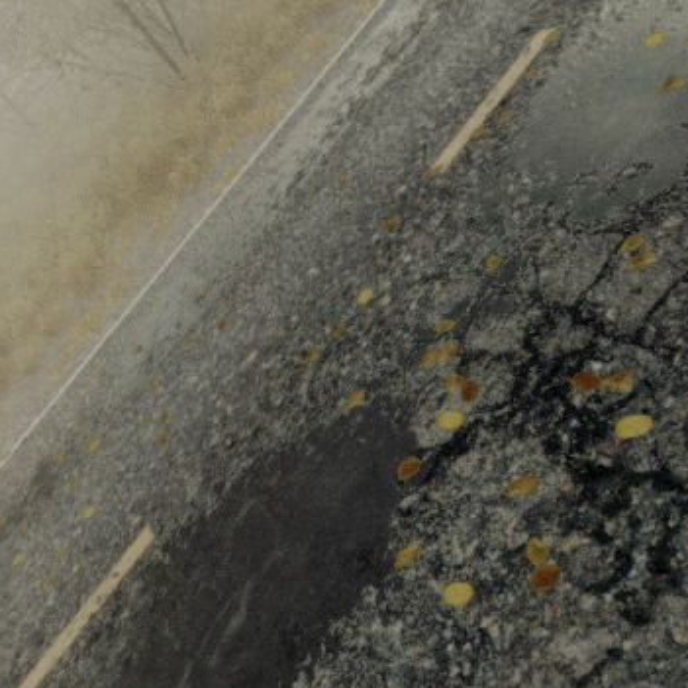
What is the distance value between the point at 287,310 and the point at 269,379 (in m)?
0.70

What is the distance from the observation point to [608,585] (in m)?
2.57

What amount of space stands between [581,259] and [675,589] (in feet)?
6.15

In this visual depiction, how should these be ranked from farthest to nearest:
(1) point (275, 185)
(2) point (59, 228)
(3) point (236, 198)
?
(2) point (59, 228)
(3) point (236, 198)
(1) point (275, 185)

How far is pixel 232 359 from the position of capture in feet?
17.1

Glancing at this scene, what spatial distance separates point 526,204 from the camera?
420 cm

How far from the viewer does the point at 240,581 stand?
12.0 ft

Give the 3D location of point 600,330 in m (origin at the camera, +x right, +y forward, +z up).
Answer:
(1.31, 3.32, 0.06)

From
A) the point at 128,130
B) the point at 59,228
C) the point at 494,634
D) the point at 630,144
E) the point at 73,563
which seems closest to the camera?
the point at 494,634

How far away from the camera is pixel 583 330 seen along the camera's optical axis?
11.1 ft

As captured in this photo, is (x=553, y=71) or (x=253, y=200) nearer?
(x=553, y=71)

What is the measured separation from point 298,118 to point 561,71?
12.1 ft

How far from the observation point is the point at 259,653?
129 inches

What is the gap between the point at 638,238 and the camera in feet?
11.5

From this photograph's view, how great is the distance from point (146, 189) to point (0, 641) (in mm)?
7013

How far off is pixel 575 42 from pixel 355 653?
4562mm

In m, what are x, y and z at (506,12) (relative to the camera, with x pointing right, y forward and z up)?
(1.42, 5.93, 2.92)

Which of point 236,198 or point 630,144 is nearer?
point 630,144

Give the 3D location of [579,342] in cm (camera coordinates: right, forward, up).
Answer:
(121, 335, 0)

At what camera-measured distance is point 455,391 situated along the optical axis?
3576mm

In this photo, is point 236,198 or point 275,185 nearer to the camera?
point 275,185

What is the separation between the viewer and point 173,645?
3.65 meters

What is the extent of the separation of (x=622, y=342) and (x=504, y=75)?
2.98 meters
